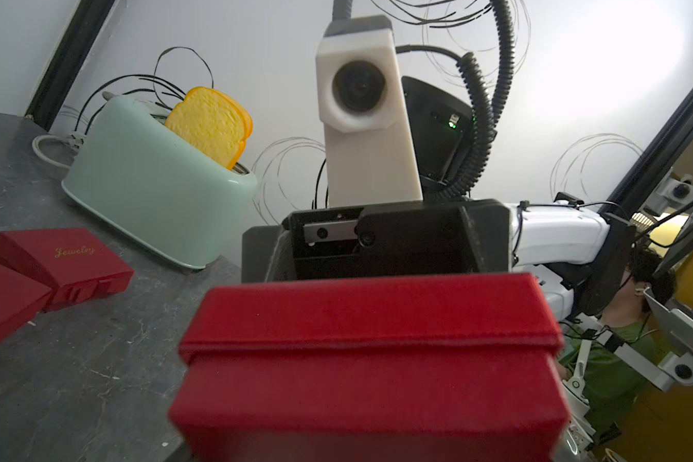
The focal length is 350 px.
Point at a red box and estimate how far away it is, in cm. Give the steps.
Pixel: (434, 356)
Edge pixels: (170, 407), (564, 399)
Apparent span = √((564 - 170)² + (407 - 399)²) = 394 px
Physical span ≈ 7.0 cm
Depth = focal length × physical span / apparent span = 350 × 7.0 / 394 = 6.2 cm
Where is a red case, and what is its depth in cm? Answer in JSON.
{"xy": [64, 258], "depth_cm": 35.5}
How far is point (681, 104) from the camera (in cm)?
64.5
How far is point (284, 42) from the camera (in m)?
0.65
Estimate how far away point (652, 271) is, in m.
0.57
